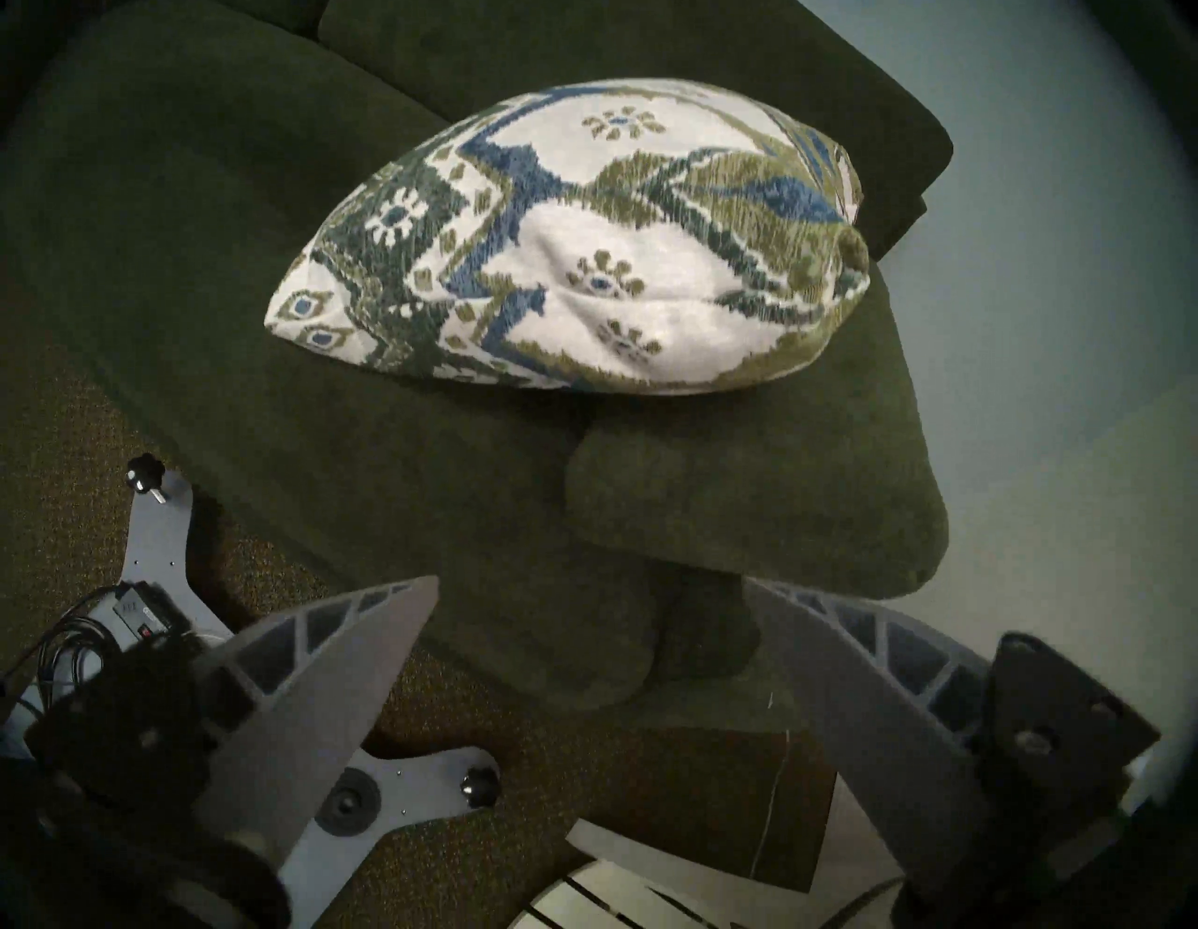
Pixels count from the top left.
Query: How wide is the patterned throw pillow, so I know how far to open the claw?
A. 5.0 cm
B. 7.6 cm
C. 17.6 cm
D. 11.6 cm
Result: C
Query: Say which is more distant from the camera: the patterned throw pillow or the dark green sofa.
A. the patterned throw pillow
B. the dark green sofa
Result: B
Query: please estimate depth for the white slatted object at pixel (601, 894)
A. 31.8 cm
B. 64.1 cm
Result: B
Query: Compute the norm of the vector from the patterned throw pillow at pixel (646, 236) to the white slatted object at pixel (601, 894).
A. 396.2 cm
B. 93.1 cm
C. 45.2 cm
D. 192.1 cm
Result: B
